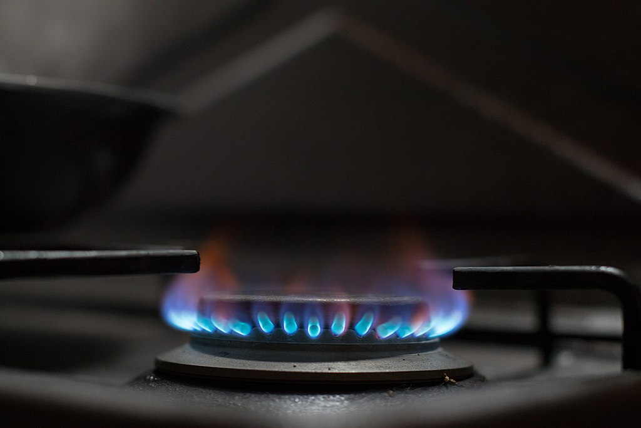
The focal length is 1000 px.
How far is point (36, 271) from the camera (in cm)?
28.5
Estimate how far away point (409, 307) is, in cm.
32.9
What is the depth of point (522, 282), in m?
0.31
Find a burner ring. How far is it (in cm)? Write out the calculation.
Location: (310, 350)
Opposite edges: (158, 355), (471, 366)
Size in the image = sqrt((471 - 158)^2 + (366 - 355)^2) = 313 px
Real size ≈ 9.9 cm
Depth = focal length * real size / size in the image = 1000 * 9.9 / 313 = 31.6 cm
